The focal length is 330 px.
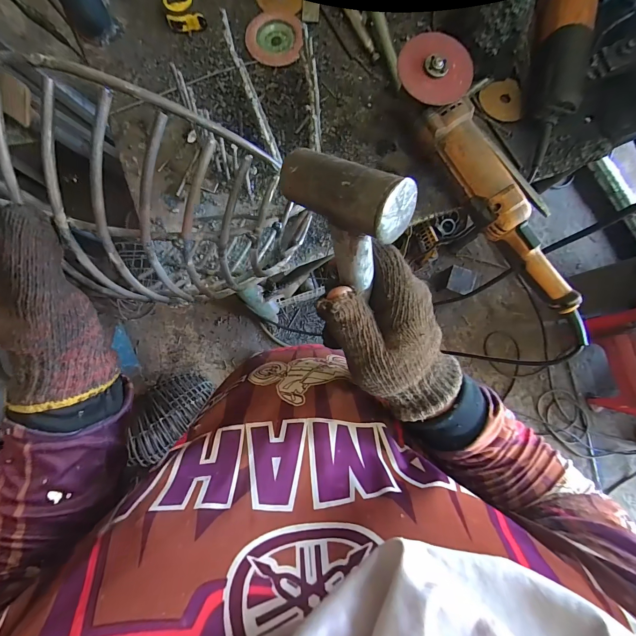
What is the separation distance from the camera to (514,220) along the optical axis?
1.365 ft

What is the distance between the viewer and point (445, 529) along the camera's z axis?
0.621ft

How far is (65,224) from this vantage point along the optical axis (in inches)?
7.22

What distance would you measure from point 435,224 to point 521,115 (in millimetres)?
784

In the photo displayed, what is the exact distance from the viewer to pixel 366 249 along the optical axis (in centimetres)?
19.6

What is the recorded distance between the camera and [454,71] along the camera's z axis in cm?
39.9

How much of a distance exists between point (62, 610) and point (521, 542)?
246mm

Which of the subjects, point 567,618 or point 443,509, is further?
point 443,509

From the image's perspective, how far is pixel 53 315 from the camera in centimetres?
20.5

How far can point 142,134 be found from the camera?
0.472 m

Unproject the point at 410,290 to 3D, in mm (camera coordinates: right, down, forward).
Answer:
(62, -19, 223)

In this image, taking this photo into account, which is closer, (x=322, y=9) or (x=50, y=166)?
(x=50, y=166)

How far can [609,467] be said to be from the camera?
1.288 metres

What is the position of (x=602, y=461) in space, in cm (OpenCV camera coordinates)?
(111.0, 56.1, 129.1)

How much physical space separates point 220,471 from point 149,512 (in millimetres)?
52

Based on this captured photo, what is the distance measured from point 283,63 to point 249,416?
0.505 metres

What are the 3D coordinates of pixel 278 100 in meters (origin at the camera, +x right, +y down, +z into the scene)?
(-0.058, -0.317, 0.483)

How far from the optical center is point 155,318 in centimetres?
133.5

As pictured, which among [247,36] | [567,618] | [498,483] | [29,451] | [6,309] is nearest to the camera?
[567,618]

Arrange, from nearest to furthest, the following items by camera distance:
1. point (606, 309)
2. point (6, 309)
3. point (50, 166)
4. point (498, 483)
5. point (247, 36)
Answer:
point (50, 166) < point (6, 309) < point (498, 483) < point (247, 36) < point (606, 309)

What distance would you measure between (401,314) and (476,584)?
14.4 cm

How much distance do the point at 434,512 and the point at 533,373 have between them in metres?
1.393
